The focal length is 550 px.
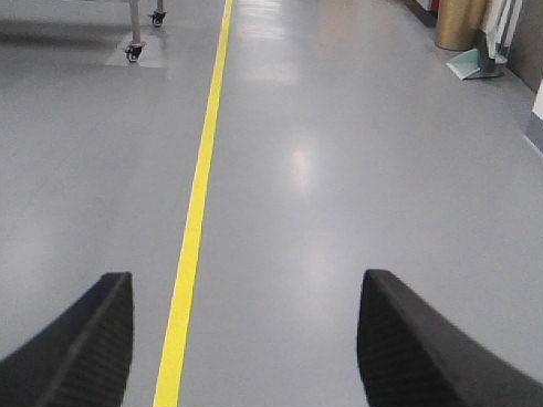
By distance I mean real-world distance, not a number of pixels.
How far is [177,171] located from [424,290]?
1.033m

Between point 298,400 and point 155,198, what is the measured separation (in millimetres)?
955

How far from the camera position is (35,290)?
61.74 inches

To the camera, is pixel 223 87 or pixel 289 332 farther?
pixel 223 87

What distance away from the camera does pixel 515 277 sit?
5.737ft

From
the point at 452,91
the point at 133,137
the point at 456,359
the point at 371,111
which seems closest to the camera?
the point at 456,359

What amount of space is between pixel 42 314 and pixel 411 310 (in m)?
1.560

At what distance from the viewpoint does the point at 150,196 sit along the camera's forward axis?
200.0cm

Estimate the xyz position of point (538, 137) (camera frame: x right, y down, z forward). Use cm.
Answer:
(117.4, -29.4, 248.3)

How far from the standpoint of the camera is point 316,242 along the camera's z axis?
1.829m

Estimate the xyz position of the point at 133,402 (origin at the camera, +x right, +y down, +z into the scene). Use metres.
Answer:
(-0.321, 0.460, 1.288)

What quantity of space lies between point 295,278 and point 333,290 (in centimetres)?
11.8

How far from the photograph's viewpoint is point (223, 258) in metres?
1.735

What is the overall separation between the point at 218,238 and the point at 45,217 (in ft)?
1.976

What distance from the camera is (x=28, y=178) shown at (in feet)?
6.728

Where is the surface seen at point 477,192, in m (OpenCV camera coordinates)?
(0.787, -0.042, 2.152)

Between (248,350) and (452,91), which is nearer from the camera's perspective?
(248,350)

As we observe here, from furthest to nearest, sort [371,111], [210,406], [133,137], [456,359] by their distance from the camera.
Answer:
[371,111], [133,137], [210,406], [456,359]

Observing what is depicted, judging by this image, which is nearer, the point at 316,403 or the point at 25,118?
the point at 316,403

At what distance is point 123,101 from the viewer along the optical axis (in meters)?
2.693

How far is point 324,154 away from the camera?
2.346 m

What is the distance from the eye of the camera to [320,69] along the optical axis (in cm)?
322.1

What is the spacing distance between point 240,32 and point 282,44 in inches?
14.61
